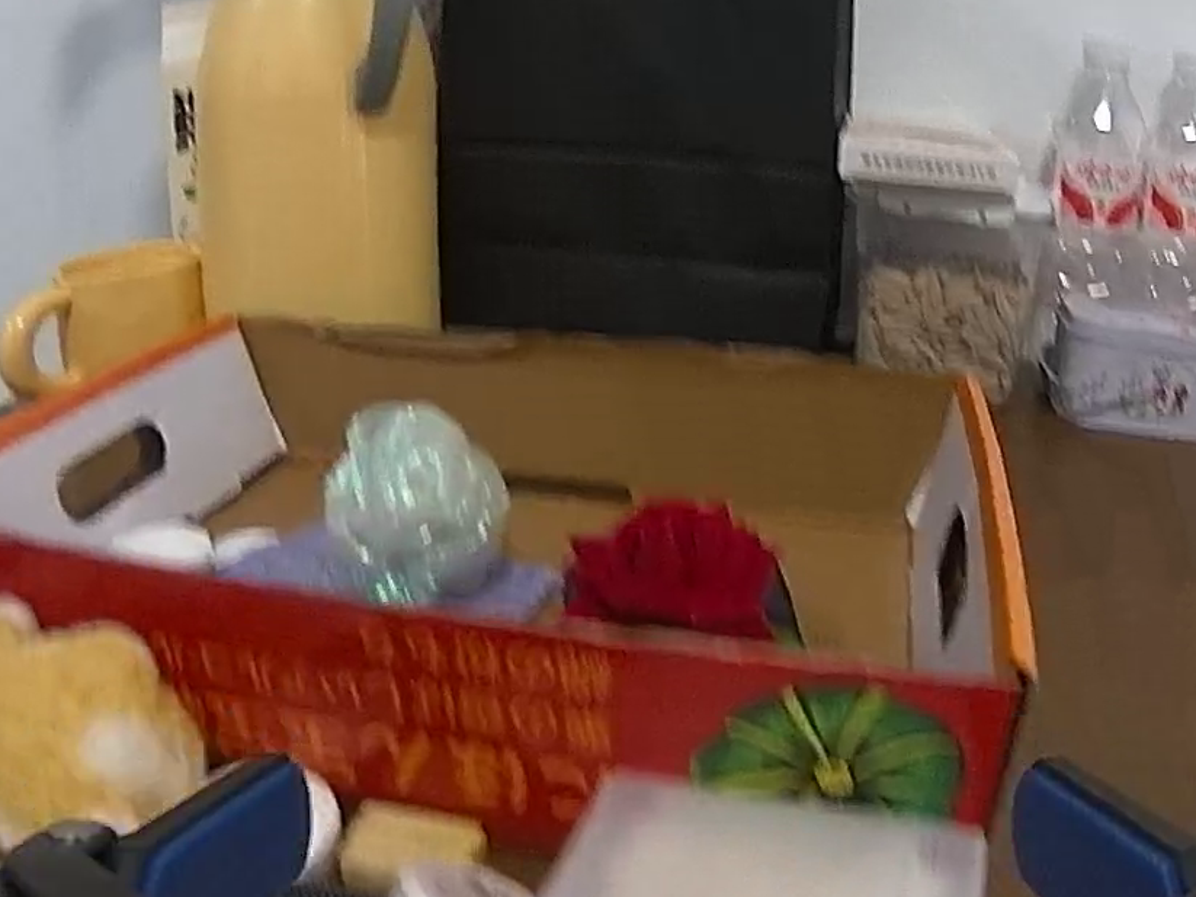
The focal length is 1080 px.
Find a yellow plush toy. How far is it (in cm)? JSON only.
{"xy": [32, 720], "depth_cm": 19.8}
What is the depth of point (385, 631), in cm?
23.4
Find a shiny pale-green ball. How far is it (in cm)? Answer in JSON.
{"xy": [417, 502], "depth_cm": 33.7}
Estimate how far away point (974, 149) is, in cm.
55.7
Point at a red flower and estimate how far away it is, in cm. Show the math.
Pixel: (672, 567)
Edges: (572, 553), (774, 577)
Span in pixels = √((774 − 572)² + (577 − 553)²) = 203 px
Actual span ≈ 5.4 cm
Depth = focal length × actual span / span in pixels = 1080 × 5.4 / 203 = 28.7 cm
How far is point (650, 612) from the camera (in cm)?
26.3
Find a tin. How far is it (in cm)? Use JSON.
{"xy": [1137, 371], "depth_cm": 57.1}
